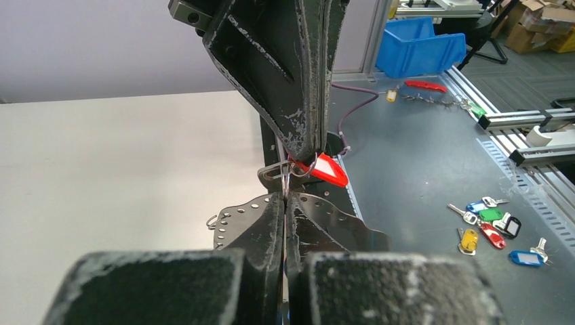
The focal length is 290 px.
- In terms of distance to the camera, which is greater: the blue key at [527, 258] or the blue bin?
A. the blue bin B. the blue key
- A. the blue bin
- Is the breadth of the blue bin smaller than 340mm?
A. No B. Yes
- B. Yes
